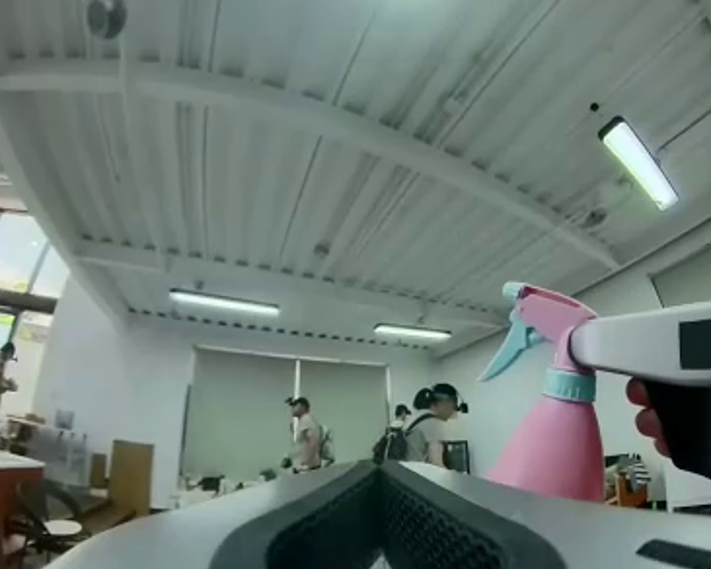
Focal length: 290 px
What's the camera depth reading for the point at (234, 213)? The depth is 2.45 m.
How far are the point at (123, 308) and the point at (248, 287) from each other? Estimated: 2.40 m.
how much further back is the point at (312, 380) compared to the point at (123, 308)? My estimate is 1.15 m.
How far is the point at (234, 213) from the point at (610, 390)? Just about 4.49 m.
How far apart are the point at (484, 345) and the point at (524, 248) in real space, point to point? The distance is about 2.36 m.
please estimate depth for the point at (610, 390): Roughly 2.64 m from the viewpoint.
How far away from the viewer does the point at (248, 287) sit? 3.18 m from the camera.
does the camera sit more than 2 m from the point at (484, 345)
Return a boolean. True
